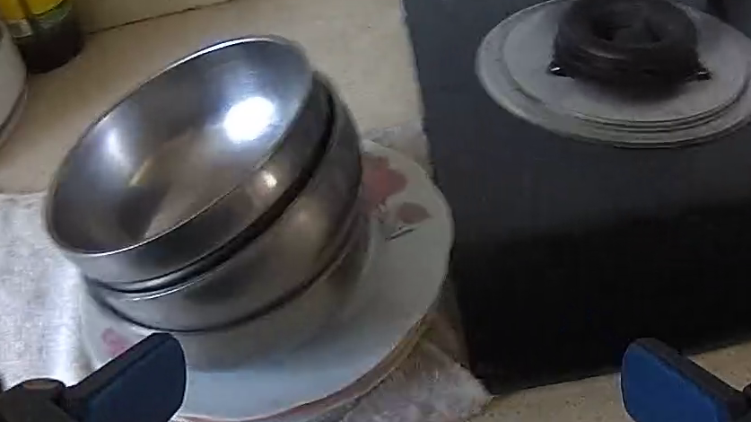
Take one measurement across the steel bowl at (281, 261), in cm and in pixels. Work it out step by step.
Real size ≈ 9.5 cm
Opposite edges: (144, 324), (361, 163)
Size in pixels = √((361 - 144)² + (324 - 163)²) = 270 px
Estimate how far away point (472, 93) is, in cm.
44.0
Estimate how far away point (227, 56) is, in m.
0.262
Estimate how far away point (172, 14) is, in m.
0.628
